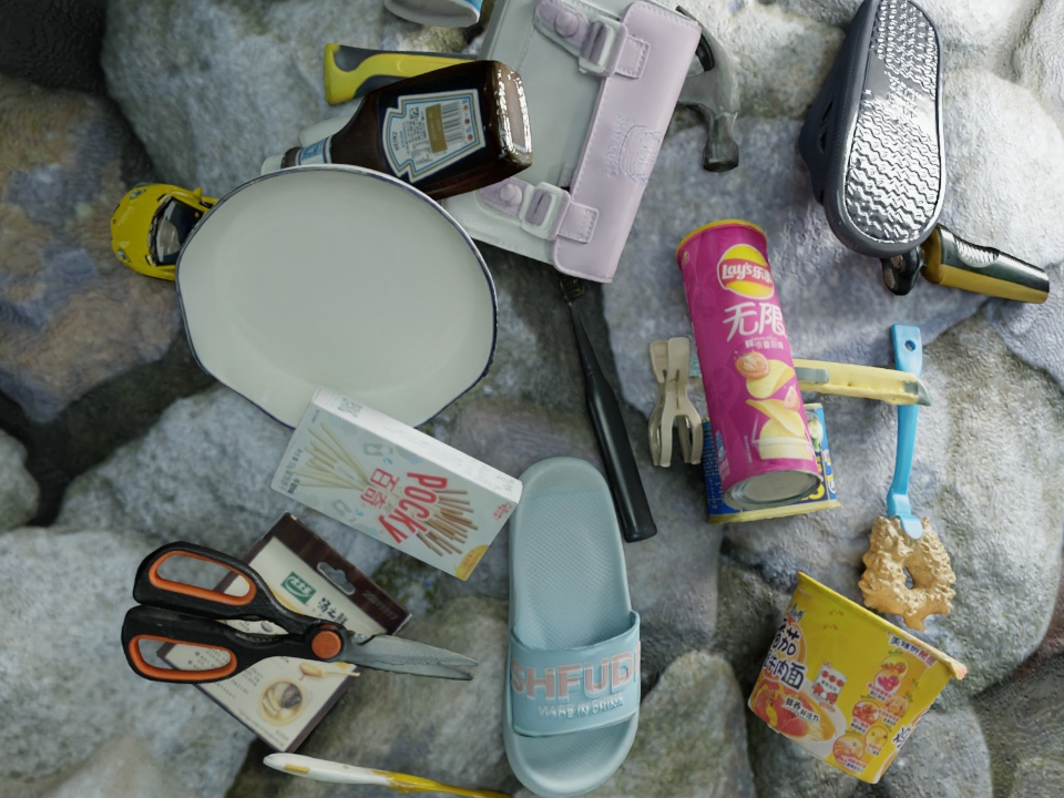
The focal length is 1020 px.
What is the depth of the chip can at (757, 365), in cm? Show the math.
Edge pixels: (718, 220), (775, 505)
True span across the view ≈ 21.3 cm
Span in pixels = √((775 - 718)² + (505 - 220)²) = 291 px
Depth = focal length × true span / span in pixels = 1020 × 21.3 / 291 = 74.7 cm
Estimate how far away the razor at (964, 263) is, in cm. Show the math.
Edge pixels: (880, 262), (1046, 273)
True span across the view ≈ 14.1 cm
Span in pixels = √((1046 - 880)² + (273 - 262)²) = 166 px
Depth = focal length × true span / span in pixels = 1020 × 14.1 / 166 = 86.6 cm
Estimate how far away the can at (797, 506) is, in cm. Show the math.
Edge pixels: (703, 475), (830, 454)
True span across the view ≈ 10.0 cm
Span in pixels = √((830 - 703)² + (475 - 454)²) = 129 px
Depth = focal length × true span / span in pixels = 1020 × 10.0 / 129 = 79.1 cm
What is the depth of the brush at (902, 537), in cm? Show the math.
Edge pixels: (908, 325), (908, 627)
True span across the view ≈ 24.8 cm
Span in pixels = 627 - 325 = 302 px
Depth = focal length × true span / span in pixels = 1020 × 24.8 / 302 = 83.8 cm
